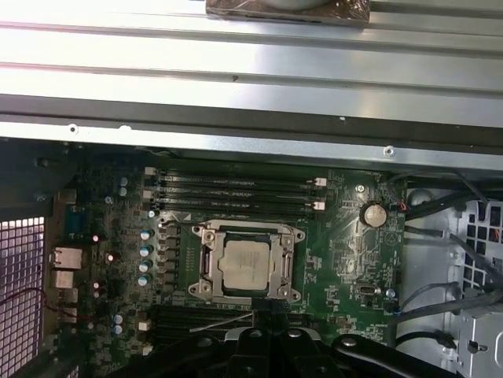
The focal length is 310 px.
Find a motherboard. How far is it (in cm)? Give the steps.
Pixel: (184, 239)
Edges: (81, 264), (400, 264)
Apparent size = 400 - 81 = 319 px
Physical size ≈ 28.7 cm
Depth = focal length × physical size / apparent size = 310 × 28.7 / 319 = 27.9 cm
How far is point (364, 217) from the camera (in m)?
0.283
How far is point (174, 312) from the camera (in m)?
0.286
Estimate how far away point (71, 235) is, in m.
0.280
